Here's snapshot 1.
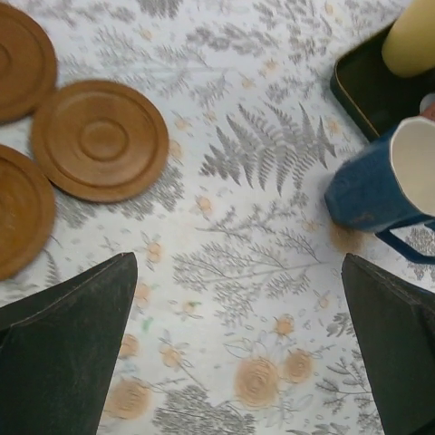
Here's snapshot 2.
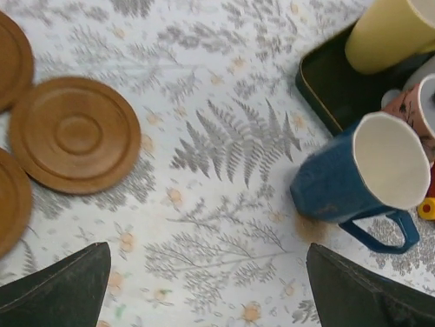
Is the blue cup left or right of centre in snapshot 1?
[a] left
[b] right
b

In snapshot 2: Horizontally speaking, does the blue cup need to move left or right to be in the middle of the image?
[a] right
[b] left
b

